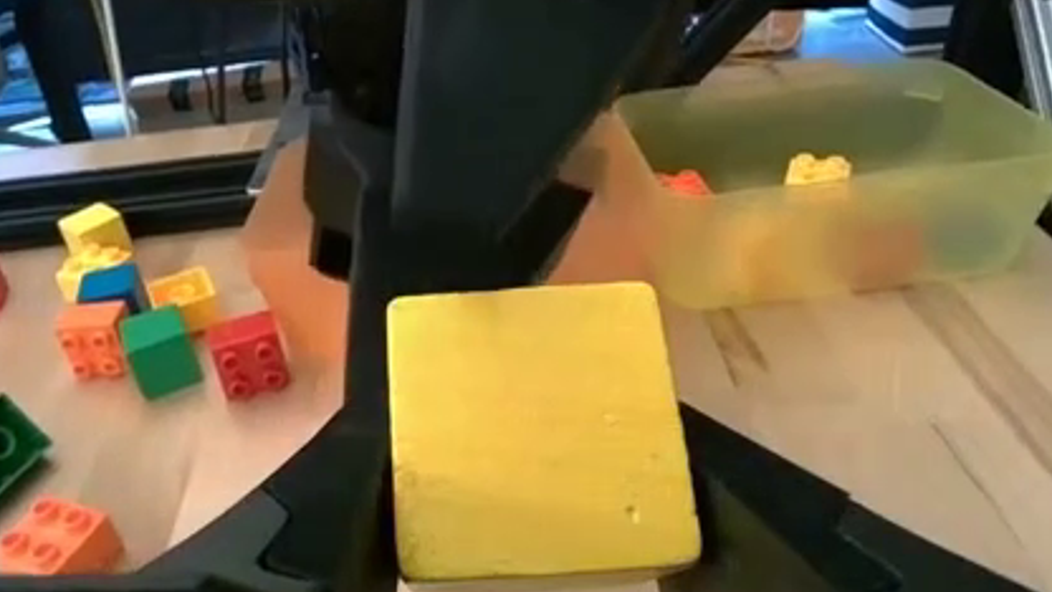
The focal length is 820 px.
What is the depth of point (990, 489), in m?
0.291
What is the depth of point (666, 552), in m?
0.077
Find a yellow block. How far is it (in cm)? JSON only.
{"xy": [542, 433], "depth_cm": 8.2}
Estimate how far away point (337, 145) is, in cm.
16.3
